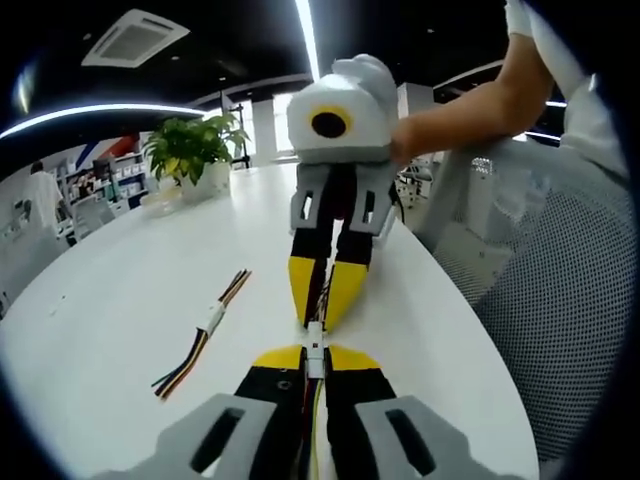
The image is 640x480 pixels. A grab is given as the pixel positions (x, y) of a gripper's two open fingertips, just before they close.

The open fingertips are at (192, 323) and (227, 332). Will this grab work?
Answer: Yes

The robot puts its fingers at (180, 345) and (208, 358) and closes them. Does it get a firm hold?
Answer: No

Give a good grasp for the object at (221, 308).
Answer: [[194, 324], [223, 332]]

